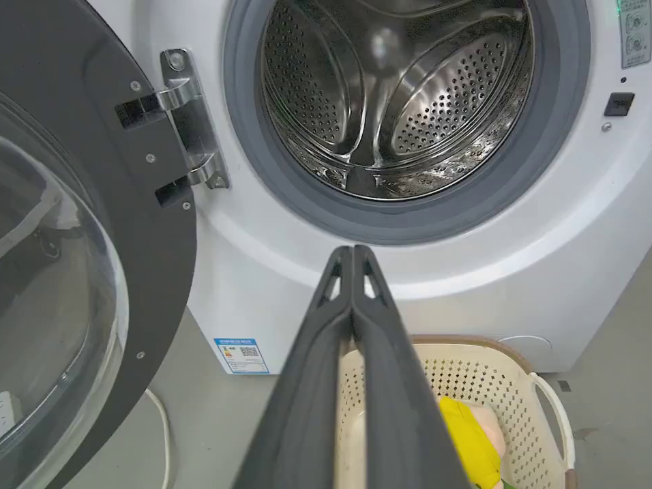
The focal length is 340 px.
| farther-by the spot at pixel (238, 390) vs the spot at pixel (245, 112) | 30.1cm |
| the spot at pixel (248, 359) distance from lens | 58.8cm |
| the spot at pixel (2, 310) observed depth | 28.1cm |
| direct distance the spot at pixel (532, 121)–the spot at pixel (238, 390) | 63.0cm |
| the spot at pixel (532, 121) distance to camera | 32.2cm |
